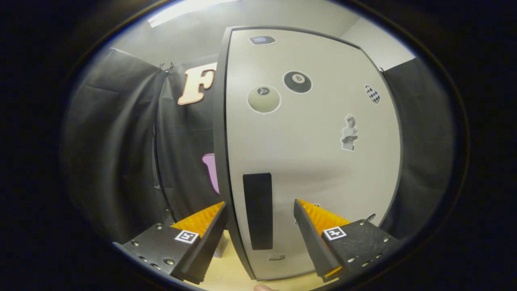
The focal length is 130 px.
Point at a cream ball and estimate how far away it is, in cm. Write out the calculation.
Pixel: (264, 99)
Edges: (247, 100), (280, 100)
Span in pixels = 280 - 247 = 33 px
True span ~ 4.8 cm
Depth = focal length * true span / span in pixels = 130 * 4.8 / 33 = 18.9 cm
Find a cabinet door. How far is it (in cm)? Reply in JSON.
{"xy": [311, 161], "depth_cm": 18.8}
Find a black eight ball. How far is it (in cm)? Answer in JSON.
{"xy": [298, 81], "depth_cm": 18.4}
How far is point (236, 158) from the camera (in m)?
0.181
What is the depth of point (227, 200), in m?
0.178
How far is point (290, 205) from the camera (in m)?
0.188
